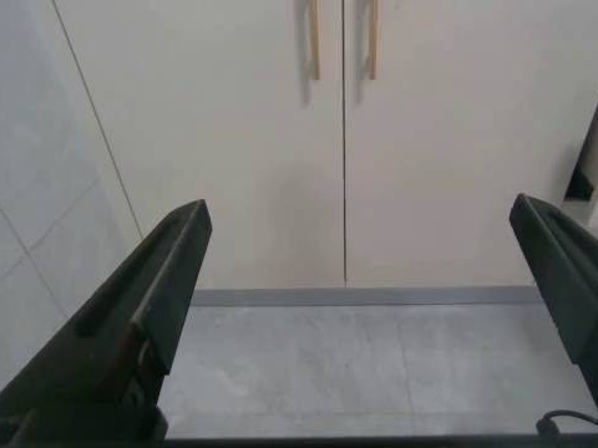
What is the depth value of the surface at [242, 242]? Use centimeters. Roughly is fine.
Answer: 78 cm
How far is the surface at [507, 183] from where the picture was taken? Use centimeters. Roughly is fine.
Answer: 66 cm
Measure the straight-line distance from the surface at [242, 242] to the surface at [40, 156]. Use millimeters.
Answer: 344 mm
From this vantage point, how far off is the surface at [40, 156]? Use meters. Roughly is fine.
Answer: 0.58 m
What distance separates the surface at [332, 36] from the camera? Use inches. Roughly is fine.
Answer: 21 in
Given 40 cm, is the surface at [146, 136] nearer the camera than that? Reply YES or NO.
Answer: NO
